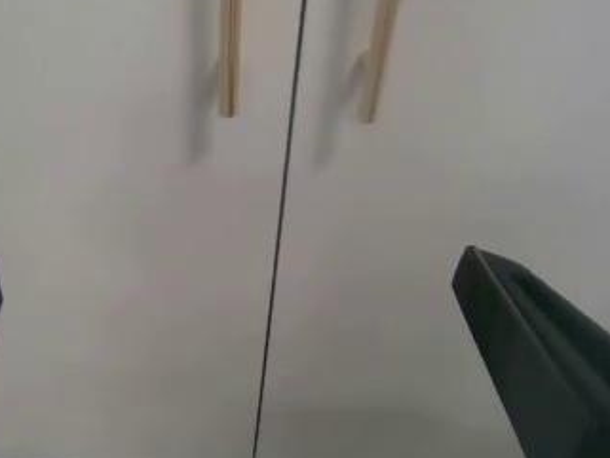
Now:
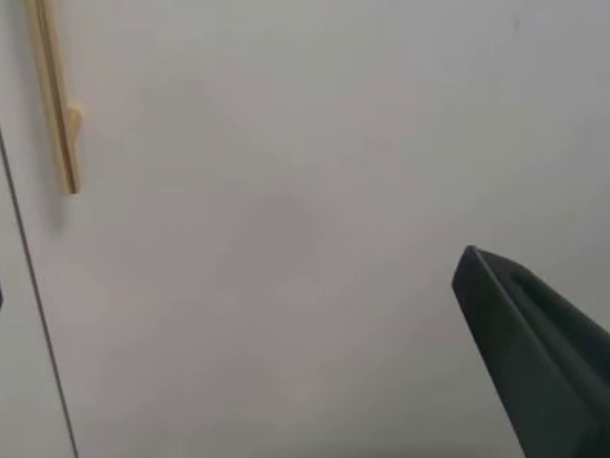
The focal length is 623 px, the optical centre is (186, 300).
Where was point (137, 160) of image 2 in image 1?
[413, 100]
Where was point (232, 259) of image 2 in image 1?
[464, 192]
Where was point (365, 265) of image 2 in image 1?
[577, 200]
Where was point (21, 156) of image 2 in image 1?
[315, 95]
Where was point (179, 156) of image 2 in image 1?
[449, 97]
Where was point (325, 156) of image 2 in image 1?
[573, 100]
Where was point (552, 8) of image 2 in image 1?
out of view
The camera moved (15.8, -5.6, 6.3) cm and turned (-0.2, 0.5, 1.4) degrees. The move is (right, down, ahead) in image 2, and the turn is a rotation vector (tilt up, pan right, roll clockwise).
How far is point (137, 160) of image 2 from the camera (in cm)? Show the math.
Match in image 1: (413, 100)
Lens distortion: small
Corrected for the turn = (413, 100) rotated by (0.2, -0.5, -1.4) degrees = (402, 93)
Shift in x = 402 - 137 = 265 px
Pixels from centre = 402 - 186 = 216 px
Depth = (focal length * move right - pixels from centre * move ahead) / shift = (623 * 15.8 - 216 * 6.3) / 265 = (9843.4 - 1360.8) / 265 = 8482.6 / 265 = 32.0 cm
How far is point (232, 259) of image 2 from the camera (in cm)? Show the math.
Match in image 1: (464, 192)
Lens distortion: small
Corrected for the turn = (464, 192) rotated by (0.2, -0.5, -1.4) degrees = (455, 184)
Shift in x = 455 - 232 = 223 px
Pixels from centre = 455 - 186 = 269 px
Depth = (focal length * move right - pixels from centre * move ahead) / shift = (623 * 15.8 - 269 * 6.3) / 223 = (9843.4 - 1694.7) / 223 = 8148.7 / 223 = 36.5 cm
